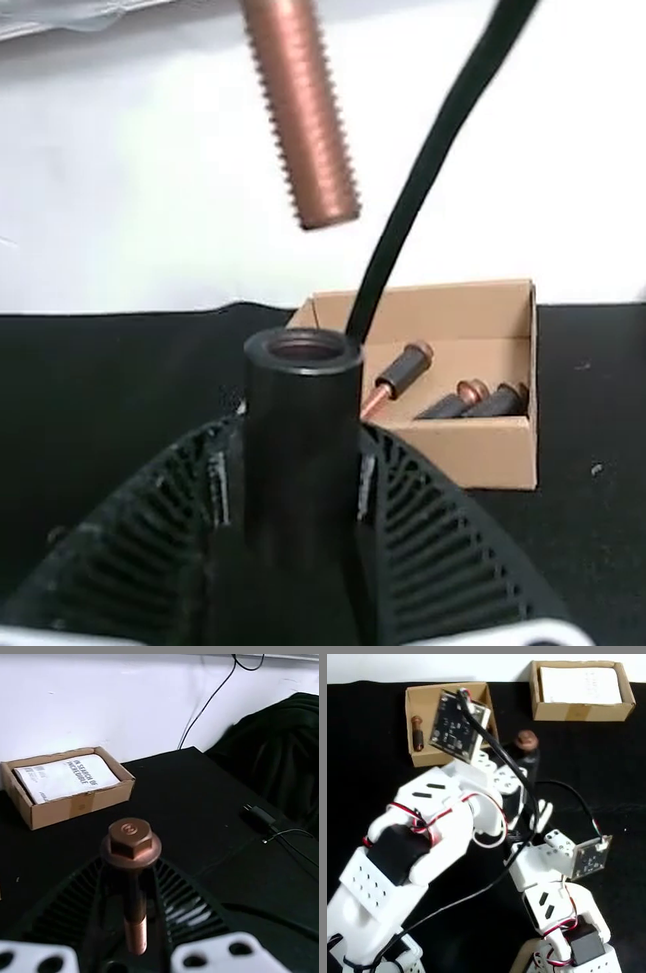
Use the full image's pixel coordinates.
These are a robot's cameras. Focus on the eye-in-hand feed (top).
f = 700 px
<question>The spot at (110, 525) is it farther from camera than the cardboard box at (505, 445)?
A: Yes B: No</question>
<answer>B: No</answer>
<question>Identify the one closer to the camera: the black sleeve at (303, 423) or the spot at (165, 387).
A: the spot at (165, 387) B: the black sleeve at (303, 423)</question>
<answer>B: the black sleeve at (303, 423)</answer>
<question>Judge whether the spot at (34, 525) lies more than 62 cm away from the camera.
A: No B: Yes</question>
<answer>A: No</answer>
<question>need distance the spot at (124, 429) to the black sleeve at (303, 423)
A: 38 cm B: 66 cm C: 22 cm D: 115 cm</question>
<answer>A: 38 cm</answer>
<question>Please report the distance between the lens and the spot at (510, 237).
A: 84 cm B: 49 cm</question>
<answer>B: 49 cm</answer>
<question>What depth does the camera see the spot at (449, 231) at?
A: 99 cm B: 25 cm C: 197 cm D: 50 cm</question>
<answer>D: 50 cm</answer>
<question>Range to the spot at (159, 18)?
A: 48 cm B: 24 cm</question>
<answer>A: 48 cm</answer>
<question>How far does the spot at (124, 429) lie from the point of view of this shot?
A: 133 cm B: 225 cm C: 78 cm D: 46 cm</question>
<answer>D: 46 cm</answer>
